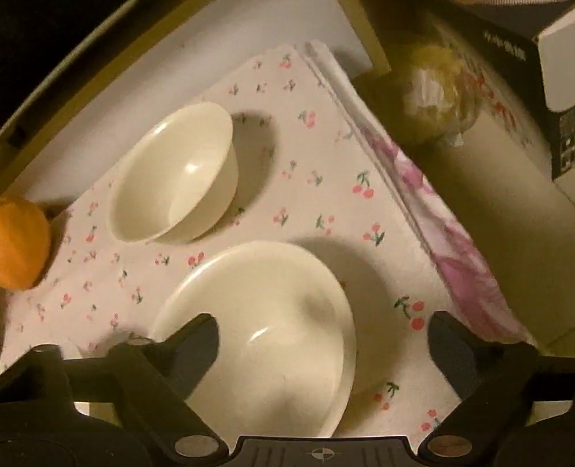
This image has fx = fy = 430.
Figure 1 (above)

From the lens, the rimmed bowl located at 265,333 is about 20 centimetres away.
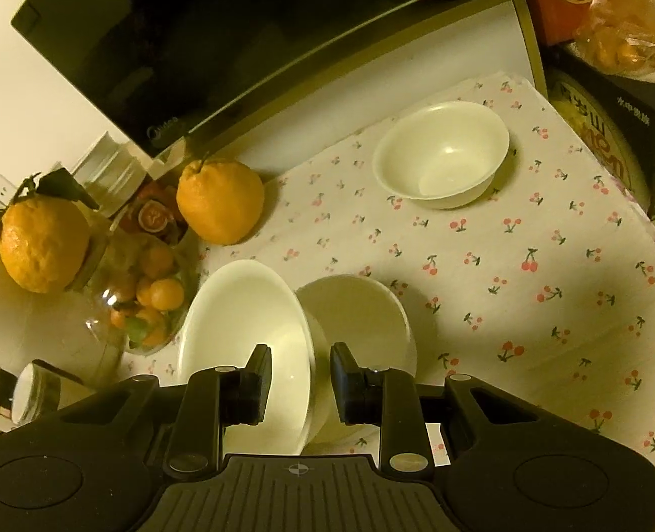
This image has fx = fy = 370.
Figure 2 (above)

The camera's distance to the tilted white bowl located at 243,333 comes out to 19 centimetres.
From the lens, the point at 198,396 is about 8 centimetres away.
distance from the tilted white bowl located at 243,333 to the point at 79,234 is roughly 22 centimetres
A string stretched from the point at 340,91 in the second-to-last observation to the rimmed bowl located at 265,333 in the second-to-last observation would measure 19 centimetres.
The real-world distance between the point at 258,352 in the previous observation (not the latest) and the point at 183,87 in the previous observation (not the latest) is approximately 30 centimetres.
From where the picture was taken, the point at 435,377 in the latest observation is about 23 centimetres away.
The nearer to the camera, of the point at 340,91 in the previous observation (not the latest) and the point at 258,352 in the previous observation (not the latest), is the point at 258,352 in the previous observation (not the latest).
